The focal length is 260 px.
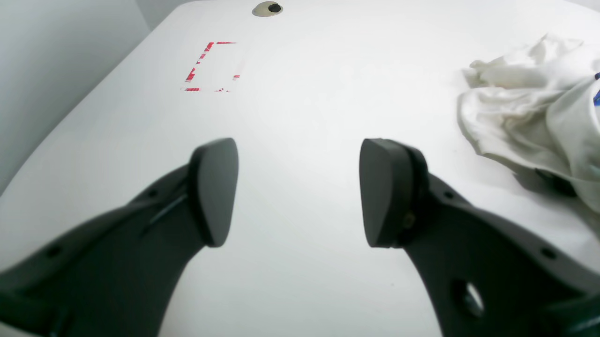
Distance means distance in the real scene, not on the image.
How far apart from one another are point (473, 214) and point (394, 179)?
0.073ft

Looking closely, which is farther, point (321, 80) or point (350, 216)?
point (321, 80)

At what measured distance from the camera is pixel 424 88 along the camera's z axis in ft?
1.088

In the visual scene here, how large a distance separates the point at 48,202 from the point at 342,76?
1.248 feet

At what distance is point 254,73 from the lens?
1.288ft

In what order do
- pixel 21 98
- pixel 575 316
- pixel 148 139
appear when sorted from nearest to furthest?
pixel 575 316
pixel 148 139
pixel 21 98

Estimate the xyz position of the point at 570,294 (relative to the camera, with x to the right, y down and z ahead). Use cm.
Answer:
(4.7, 2.2, 4.4)

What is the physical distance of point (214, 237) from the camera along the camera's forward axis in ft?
0.300

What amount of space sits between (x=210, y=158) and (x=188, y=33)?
54.6 centimetres

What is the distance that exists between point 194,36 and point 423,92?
0.448 meters

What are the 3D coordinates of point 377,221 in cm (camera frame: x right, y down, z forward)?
(2.5, 1.7, 8.8)

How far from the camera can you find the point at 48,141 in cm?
33.4

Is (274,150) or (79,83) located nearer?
(274,150)

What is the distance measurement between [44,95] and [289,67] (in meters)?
0.454

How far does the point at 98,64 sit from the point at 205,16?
26.7 cm

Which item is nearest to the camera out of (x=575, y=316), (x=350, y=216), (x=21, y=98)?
(x=575, y=316)

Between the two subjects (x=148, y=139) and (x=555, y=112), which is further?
(x=148, y=139)

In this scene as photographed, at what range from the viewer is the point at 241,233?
22.3 cm

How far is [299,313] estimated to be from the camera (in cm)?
18.1

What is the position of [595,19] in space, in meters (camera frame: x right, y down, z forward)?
(0.484, -0.253, 0.409)

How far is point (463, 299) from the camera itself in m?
0.068

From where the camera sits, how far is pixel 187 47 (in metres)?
0.477

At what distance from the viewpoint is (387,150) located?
85mm
